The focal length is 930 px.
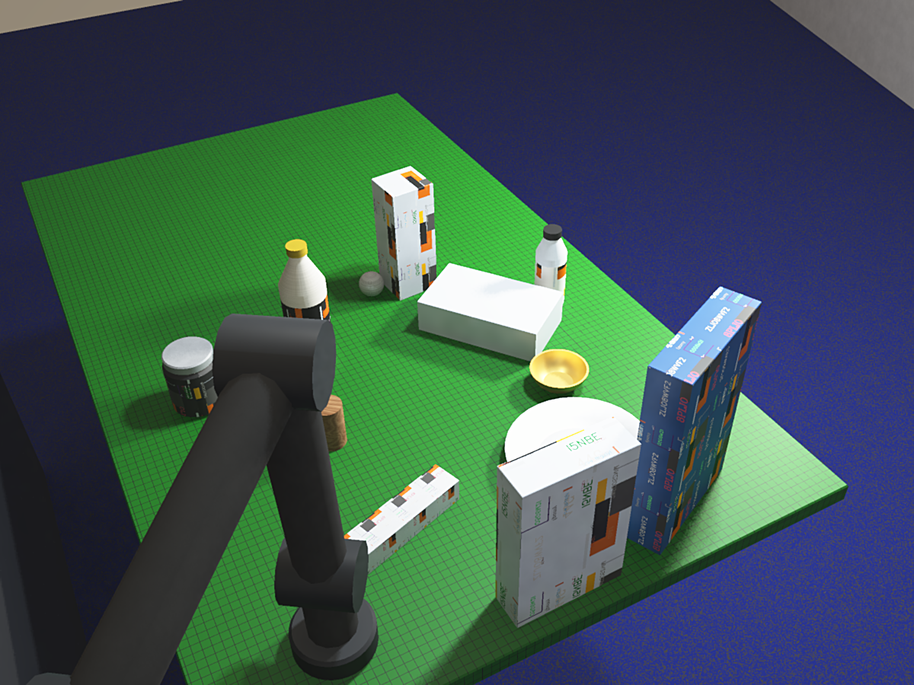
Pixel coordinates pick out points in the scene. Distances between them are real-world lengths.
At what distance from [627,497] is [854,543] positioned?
53.73 inches

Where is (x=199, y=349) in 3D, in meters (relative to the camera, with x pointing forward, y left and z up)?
(1.336, 0.371, -0.010)

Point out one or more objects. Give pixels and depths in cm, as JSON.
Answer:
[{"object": "box", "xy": [490, 311], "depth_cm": 145.9}]

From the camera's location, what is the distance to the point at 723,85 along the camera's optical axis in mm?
4101

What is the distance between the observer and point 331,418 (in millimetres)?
1273

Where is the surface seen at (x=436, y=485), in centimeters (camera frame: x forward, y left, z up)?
(120.7, 2.6, -18.7)

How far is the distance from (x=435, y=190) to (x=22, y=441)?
1.122m

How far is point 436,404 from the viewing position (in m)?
1.382

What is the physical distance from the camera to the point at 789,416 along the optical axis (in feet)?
8.144

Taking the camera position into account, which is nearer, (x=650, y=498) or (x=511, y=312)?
(x=650, y=498)

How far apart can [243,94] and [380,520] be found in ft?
10.999

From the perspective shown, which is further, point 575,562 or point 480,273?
point 480,273

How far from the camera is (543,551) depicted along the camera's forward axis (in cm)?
101.7

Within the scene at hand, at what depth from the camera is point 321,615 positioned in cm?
99.0

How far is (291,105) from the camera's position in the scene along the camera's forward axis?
4.027 meters

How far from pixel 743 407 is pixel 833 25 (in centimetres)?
366.6

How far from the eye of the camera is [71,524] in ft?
7.358

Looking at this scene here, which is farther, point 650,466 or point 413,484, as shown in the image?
point 413,484
